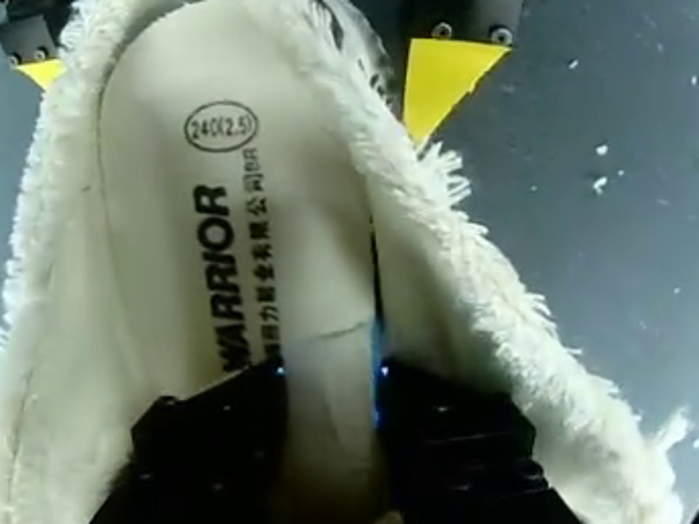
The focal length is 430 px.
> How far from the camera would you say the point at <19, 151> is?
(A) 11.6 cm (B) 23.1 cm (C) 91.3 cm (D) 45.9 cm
A
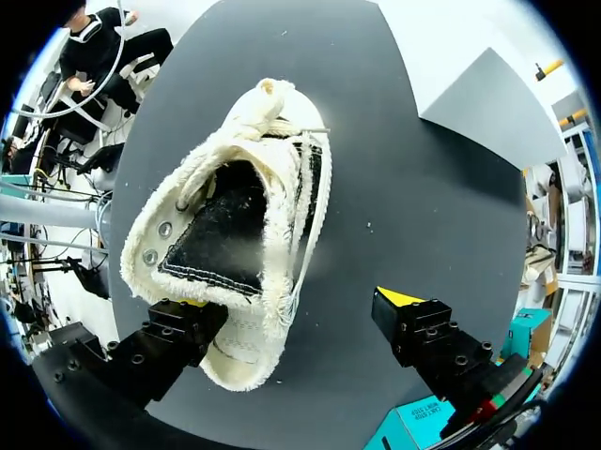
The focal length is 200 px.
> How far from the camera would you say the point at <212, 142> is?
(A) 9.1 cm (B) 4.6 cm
A
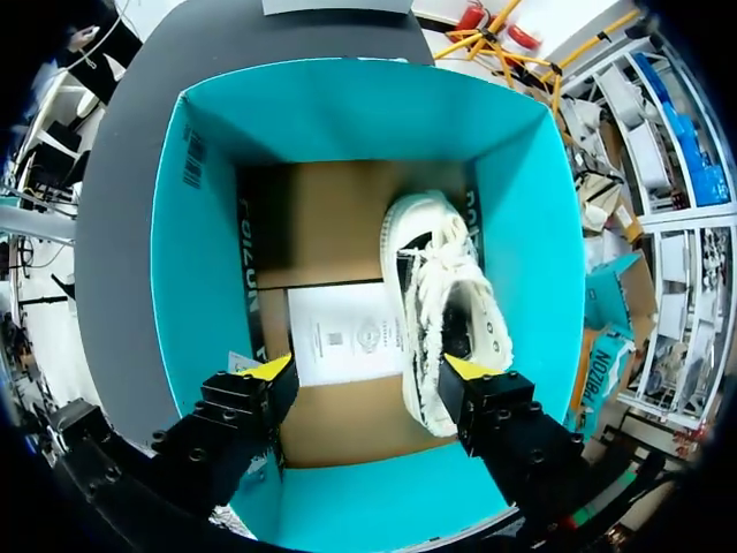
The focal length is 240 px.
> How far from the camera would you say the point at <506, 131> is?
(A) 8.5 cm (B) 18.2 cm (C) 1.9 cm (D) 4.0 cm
B
